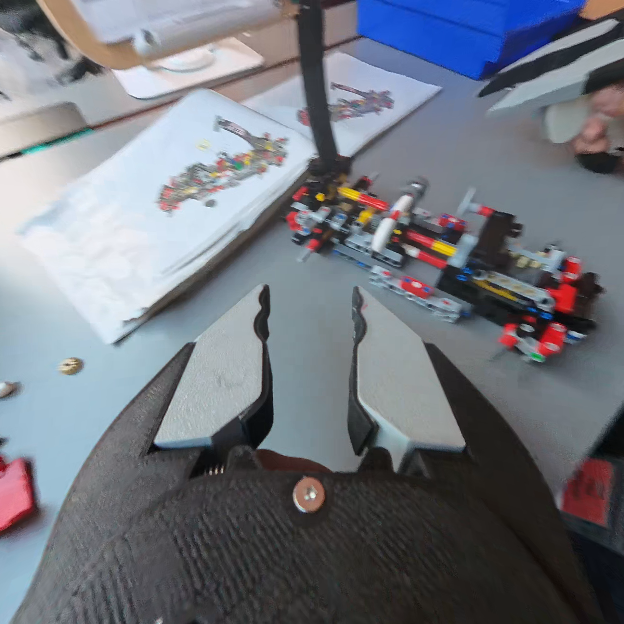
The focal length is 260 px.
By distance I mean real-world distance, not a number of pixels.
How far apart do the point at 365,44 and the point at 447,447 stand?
66.2cm

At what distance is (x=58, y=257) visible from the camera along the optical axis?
242mm

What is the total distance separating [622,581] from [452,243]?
0.269 metres

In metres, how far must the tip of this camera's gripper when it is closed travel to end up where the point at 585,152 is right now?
0.344

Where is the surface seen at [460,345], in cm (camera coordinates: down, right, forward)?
(2.5, 11.0, 19.4)

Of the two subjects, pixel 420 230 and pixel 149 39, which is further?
pixel 149 39

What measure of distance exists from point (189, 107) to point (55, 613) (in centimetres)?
40.5

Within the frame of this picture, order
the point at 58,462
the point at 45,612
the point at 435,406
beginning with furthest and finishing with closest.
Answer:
the point at 58,462 > the point at 435,406 > the point at 45,612

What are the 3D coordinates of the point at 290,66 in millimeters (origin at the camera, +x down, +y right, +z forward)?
(-408, -36, 435)

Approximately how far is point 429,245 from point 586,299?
103 mm

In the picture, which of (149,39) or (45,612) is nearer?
(45,612)

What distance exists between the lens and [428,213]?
240 mm

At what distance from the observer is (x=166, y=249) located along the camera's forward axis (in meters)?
0.231

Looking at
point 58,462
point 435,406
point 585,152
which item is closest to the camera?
point 435,406

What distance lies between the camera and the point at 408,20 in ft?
1.365

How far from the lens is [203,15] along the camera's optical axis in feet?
1.086

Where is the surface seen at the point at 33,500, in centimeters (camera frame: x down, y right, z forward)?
(11.1, -16.3, 15.3)

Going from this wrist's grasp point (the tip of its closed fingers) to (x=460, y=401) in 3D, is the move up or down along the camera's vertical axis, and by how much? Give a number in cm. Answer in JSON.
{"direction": "down", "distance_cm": 4.0}

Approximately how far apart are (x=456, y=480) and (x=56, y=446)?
0.230 metres

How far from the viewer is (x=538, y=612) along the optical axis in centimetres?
3.8

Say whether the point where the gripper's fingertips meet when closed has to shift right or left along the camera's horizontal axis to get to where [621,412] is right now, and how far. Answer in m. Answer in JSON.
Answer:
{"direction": "right", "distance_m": 0.208}

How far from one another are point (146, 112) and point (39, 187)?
0.604ft

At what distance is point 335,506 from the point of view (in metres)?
0.048

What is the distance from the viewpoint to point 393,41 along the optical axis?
45.4cm

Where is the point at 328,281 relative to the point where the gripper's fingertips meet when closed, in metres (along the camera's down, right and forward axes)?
(-0.011, 0.014, 0.073)

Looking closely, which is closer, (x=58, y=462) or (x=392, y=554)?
(x=392, y=554)

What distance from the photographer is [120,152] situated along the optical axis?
0.297 metres
